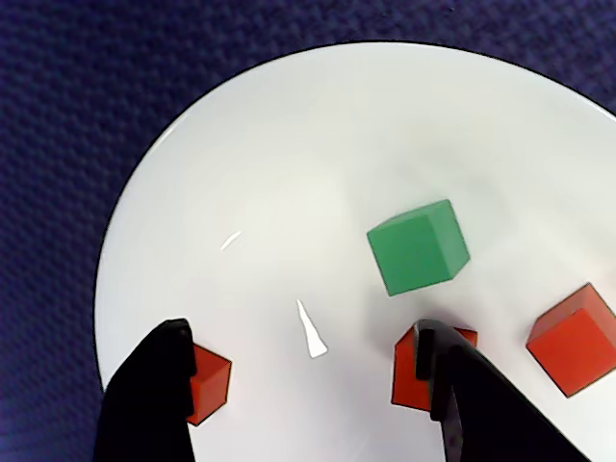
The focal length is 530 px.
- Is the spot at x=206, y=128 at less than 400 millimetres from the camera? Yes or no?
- Yes
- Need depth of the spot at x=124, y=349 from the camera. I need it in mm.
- 228 millimetres
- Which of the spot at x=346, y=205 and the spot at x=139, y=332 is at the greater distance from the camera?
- The spot at x=139, y=332
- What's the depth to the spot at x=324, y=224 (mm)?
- 189 millimetres
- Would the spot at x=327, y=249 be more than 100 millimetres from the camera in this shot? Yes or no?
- Yes
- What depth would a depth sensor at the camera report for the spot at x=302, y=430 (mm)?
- 211 millimetres
